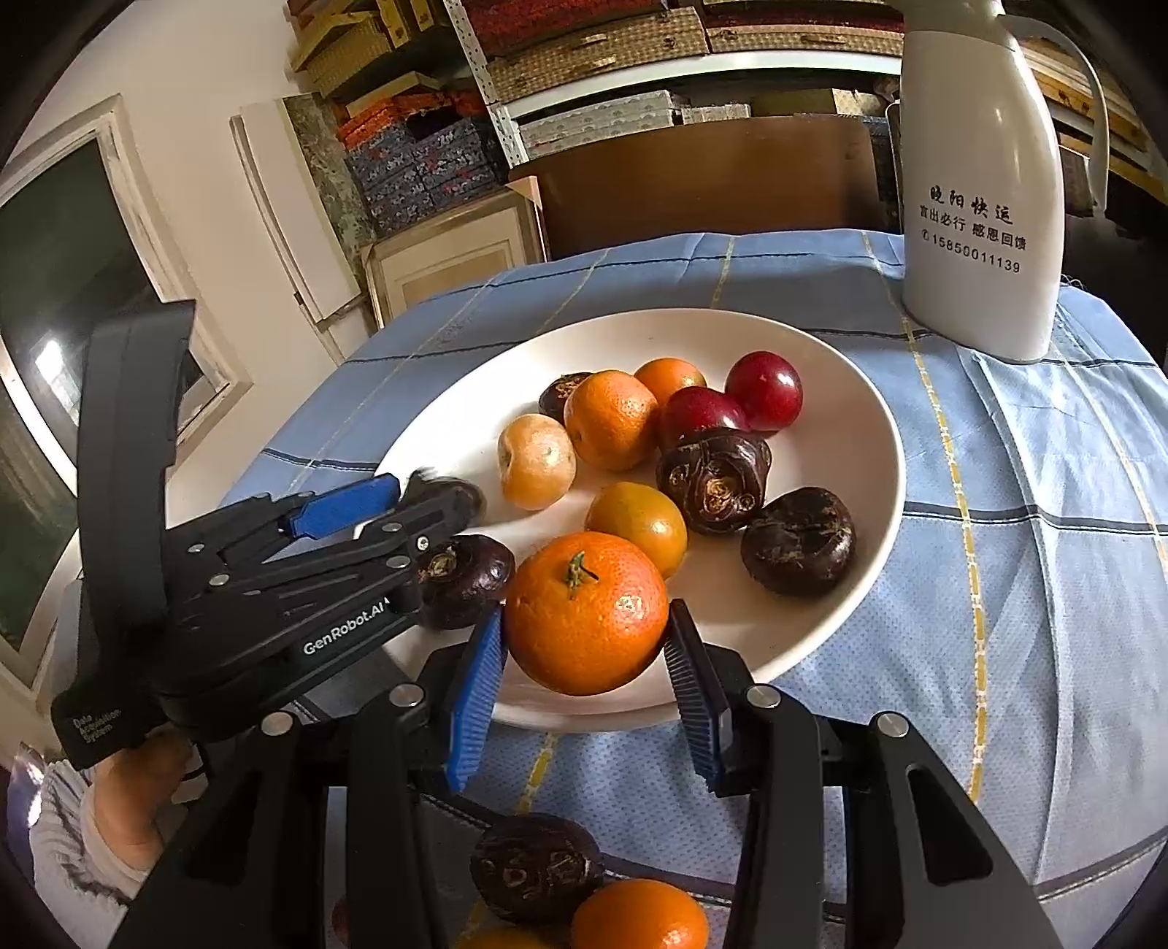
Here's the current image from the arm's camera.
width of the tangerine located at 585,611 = 1.6 inches
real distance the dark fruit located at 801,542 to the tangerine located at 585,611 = 3.0 inches
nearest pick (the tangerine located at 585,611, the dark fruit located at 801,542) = The tangerine
